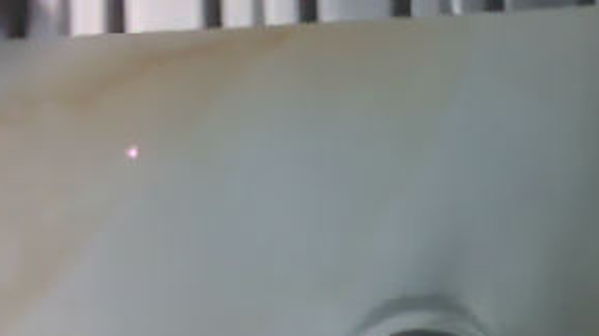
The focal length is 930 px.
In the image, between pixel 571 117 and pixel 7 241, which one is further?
pixel 7 241

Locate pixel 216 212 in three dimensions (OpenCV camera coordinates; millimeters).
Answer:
(-34, 19, 403)

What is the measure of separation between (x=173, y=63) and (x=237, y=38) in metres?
0.029

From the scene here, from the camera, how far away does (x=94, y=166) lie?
40.9 cm

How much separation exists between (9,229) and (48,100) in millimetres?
55

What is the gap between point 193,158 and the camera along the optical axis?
0.404 meters

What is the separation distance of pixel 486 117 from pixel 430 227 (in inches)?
2.07

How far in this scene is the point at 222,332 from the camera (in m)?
0.402

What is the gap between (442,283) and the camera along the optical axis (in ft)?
1.285

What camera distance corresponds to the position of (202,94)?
0.405 meters

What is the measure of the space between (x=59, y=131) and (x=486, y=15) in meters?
0.185

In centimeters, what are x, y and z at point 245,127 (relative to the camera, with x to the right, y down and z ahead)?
(-2.2, -1.7, 40.2)

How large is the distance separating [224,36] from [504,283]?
0.517 feet

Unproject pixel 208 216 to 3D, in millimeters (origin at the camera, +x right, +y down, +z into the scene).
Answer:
(-38, 20, 403)

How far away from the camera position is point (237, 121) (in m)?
0.403

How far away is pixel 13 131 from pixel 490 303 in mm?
211

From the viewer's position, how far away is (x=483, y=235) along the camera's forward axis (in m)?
0.390

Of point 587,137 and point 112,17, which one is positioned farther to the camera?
point 112,17

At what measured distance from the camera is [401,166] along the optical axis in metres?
0.394

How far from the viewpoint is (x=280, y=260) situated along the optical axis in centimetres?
39.9
